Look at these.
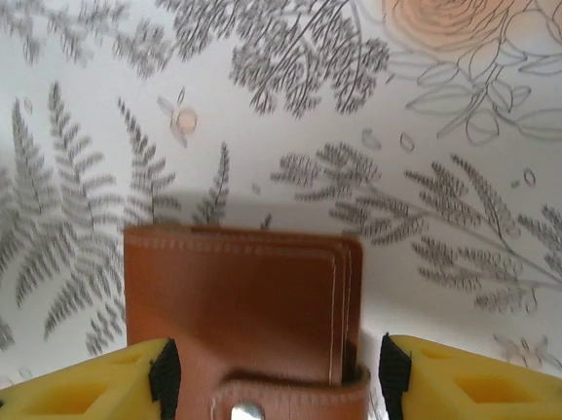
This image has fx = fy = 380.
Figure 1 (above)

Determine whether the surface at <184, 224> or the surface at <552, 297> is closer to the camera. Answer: the surface at <552, 297>
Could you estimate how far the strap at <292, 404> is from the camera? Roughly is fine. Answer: 11 cm
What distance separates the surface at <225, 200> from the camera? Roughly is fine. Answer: 13 cm
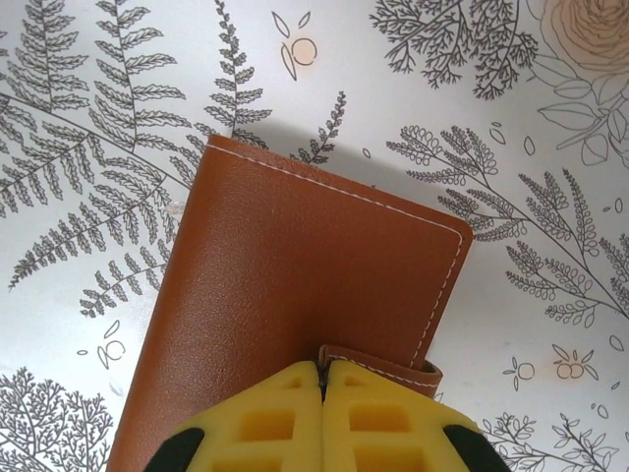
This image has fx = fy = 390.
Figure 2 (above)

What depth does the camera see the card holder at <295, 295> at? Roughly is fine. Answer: 10 cm
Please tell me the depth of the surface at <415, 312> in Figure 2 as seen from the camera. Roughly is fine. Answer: 10 cm
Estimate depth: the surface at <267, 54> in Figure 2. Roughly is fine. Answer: 11 cm
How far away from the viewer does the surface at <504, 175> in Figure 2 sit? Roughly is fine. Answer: 11 cm
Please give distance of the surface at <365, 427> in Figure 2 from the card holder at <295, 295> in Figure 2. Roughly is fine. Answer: 4 cm
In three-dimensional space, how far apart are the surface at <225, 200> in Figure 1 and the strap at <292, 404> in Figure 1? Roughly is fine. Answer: 7 cm
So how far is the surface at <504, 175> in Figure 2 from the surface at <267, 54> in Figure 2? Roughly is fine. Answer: 8 cm
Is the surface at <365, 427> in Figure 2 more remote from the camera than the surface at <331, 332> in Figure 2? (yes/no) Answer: no
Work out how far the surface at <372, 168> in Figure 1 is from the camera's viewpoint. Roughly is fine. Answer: 12 cm
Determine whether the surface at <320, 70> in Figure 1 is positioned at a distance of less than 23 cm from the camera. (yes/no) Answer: yes
